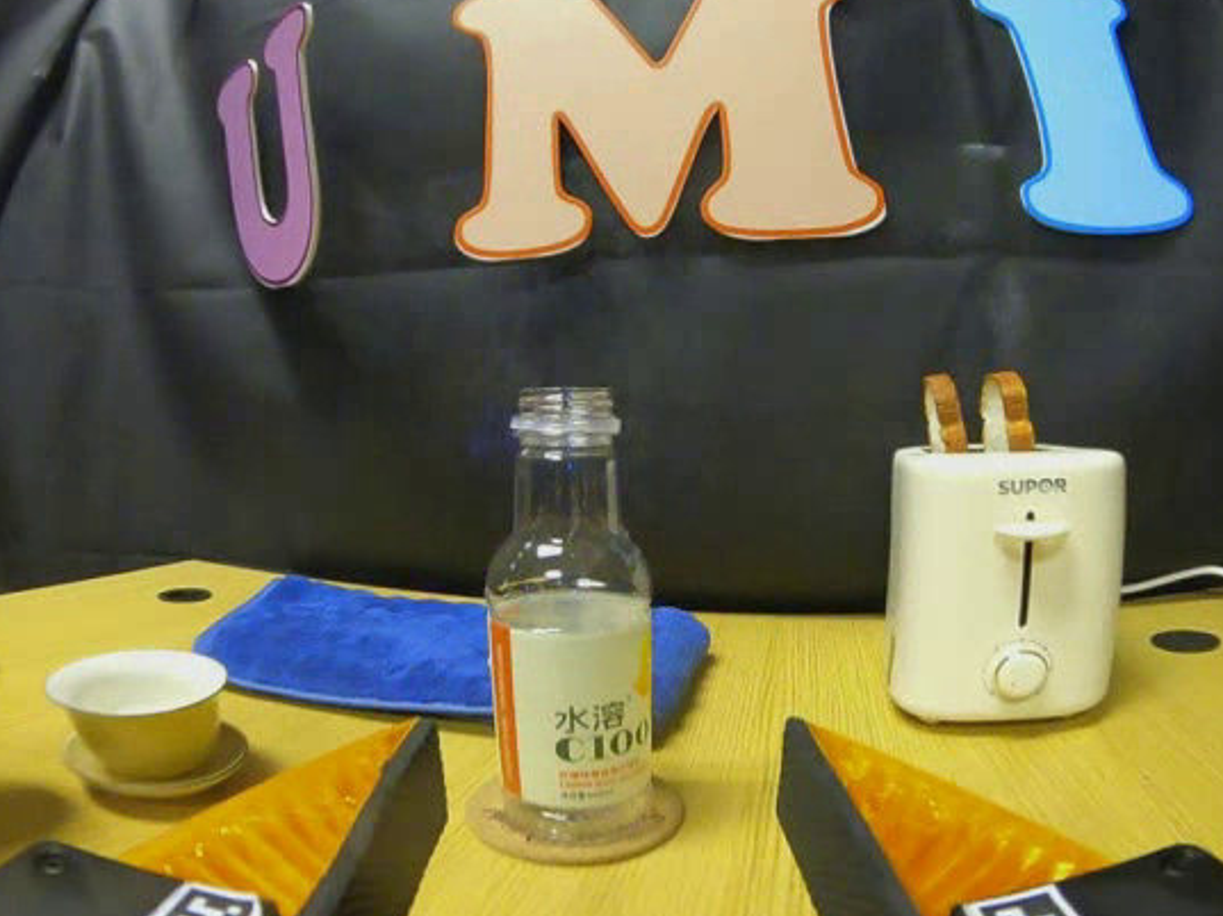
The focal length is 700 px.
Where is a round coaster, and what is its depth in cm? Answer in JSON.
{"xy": [493, 828], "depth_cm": 24.4}
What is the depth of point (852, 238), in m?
0.513
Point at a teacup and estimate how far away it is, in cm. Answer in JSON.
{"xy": [137, 718], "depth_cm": 21.8}
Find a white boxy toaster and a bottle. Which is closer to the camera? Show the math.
White boxy toaster: pixel (1007, 513), depth: about 32.5 cm
Bottle: pixel (563, 577), depth: about 25.0 cm
Comparison: 25.0 < 32.5
Closer to the camera: bottle
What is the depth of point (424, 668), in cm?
39.8
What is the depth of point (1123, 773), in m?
0.225
